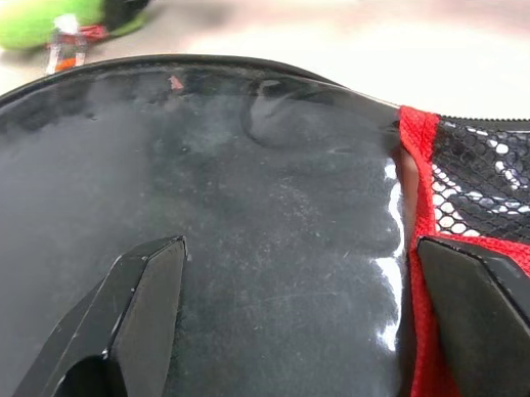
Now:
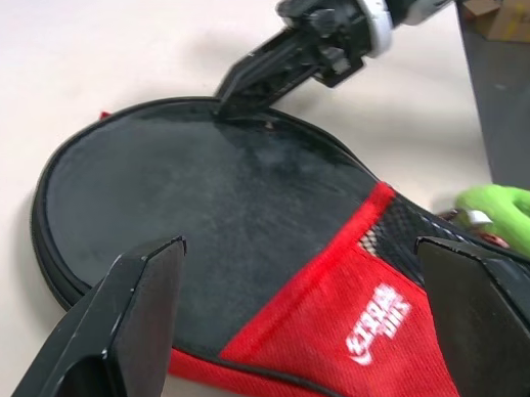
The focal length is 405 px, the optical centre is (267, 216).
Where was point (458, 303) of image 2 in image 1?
on the gripper
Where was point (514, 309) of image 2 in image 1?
on the gripper
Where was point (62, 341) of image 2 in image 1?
on the gripper
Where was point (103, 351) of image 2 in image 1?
on the gripper
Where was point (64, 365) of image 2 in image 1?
on the gripper
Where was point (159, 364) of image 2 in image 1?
on the gripper
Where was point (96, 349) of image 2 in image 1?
on the gripper
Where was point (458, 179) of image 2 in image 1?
out of view
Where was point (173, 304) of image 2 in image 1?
on the gripper
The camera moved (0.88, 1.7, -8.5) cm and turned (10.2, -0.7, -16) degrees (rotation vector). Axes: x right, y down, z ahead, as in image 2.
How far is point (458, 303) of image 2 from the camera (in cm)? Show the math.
In image 1: it moves with the camera, so can't triangulate
Depth by eye ≈ 8.3 cm
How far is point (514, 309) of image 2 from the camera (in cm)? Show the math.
In image 1: it moves with the camera, so can't triangulate
Depth by eye ≈ 6.6 cm
